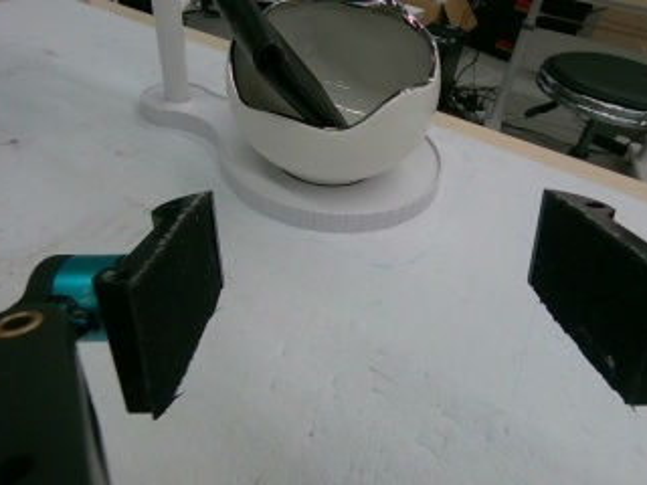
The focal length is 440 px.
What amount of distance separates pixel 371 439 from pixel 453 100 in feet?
6.516

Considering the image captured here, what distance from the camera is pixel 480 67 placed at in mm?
2404

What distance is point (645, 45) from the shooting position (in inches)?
68.33

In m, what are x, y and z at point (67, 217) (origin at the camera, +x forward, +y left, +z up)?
(0.272, 0.155, 0.015)

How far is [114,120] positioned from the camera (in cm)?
36.2

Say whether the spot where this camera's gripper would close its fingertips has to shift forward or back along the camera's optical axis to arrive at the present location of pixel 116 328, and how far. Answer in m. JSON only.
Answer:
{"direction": "back", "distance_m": 0.038}

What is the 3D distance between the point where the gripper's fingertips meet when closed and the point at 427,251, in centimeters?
17.4

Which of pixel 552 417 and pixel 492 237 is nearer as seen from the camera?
pixel 552 417

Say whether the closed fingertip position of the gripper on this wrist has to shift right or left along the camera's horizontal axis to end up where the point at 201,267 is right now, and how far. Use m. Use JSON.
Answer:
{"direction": "left", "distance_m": 0.041}

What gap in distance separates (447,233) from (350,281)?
0.084 meters

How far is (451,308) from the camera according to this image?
0.802ft

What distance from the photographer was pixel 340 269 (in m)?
0.259

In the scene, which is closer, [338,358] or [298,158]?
[338,358]

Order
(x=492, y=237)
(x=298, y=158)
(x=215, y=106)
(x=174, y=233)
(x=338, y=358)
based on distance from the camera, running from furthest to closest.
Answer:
(x=215, y=106), (x=492, y=237), (x=298, y=158), (x=338, y=358), (x=174, y=233)

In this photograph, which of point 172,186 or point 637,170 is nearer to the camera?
point 172,186

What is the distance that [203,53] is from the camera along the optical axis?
0.484 metres

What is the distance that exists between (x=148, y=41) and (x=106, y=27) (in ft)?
0.208

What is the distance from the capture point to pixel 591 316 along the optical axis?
8.9cm

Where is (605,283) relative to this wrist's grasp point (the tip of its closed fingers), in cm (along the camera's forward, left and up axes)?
(-2.8, -4.2, -0.2)

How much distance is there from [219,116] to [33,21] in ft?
1.068

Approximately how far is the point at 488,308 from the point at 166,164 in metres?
0.240

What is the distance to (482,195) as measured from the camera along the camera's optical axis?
13.02 inches

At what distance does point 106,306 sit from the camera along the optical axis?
0.237ft

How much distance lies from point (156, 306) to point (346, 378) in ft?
0.473

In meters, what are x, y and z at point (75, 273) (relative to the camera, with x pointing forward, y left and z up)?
(0.082, 0.046, -0.006)

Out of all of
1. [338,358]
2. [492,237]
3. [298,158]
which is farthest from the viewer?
[492,237]

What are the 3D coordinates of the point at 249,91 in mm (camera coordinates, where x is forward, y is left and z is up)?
(257, 43, 88)
